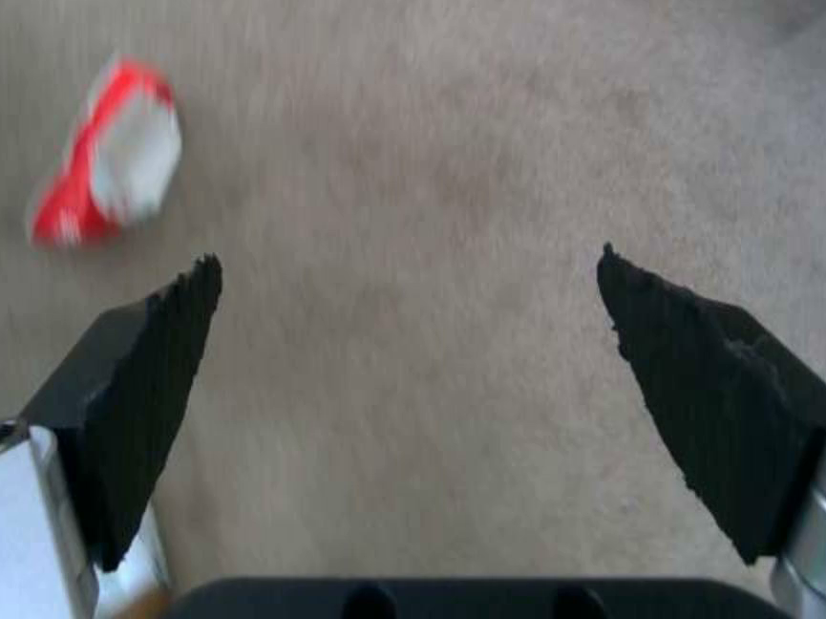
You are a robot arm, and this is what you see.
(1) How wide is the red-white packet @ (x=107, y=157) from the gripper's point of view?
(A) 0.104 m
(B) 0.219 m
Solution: (A)
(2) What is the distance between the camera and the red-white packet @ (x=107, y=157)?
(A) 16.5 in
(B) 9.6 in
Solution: (A)
